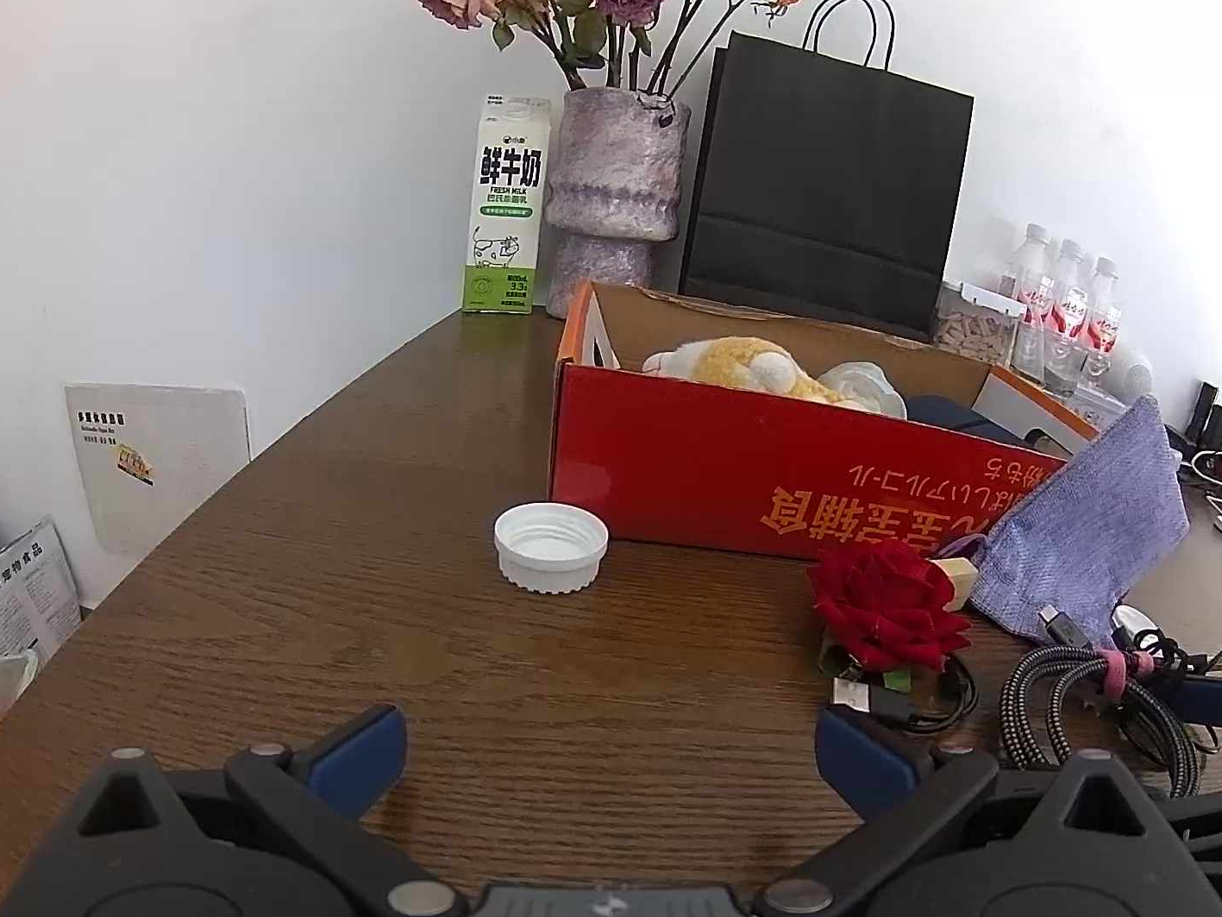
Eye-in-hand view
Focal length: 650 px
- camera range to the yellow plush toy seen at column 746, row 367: 0.295 m.
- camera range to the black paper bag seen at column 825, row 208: 0.542 m.
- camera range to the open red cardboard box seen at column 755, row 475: 0.250 m.
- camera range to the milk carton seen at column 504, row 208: 0.576 m.
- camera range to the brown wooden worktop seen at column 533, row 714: 0.183 m.
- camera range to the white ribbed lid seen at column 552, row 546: 0.231 m.
